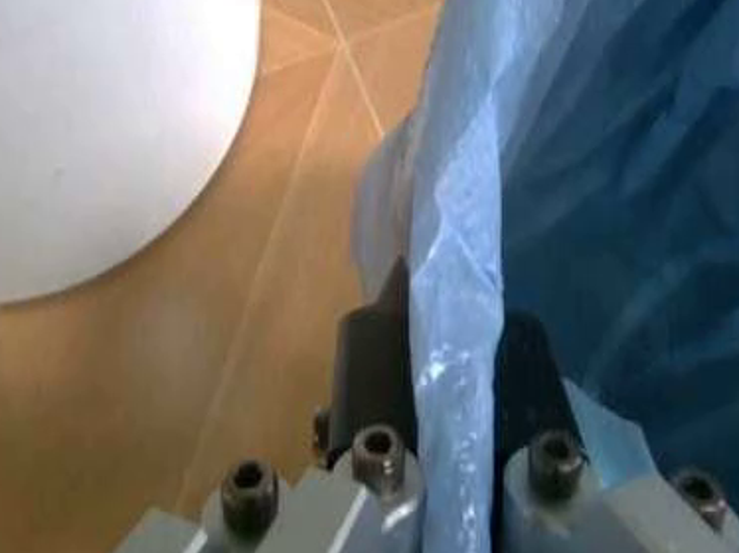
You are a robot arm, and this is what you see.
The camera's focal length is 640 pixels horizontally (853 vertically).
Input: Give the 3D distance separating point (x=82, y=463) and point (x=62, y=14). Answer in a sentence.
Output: The estimated distance from point (x=62, y=14) to point (x=82, y=463) is 20.7 cm.
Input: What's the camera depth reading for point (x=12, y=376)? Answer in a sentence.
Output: From where the picture was taken, point (x=12, y=376) is about 38.8 cm away.
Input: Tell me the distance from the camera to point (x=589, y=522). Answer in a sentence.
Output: The distance from the camera to point (x=589, y=522) comes out to 7.9 cm.
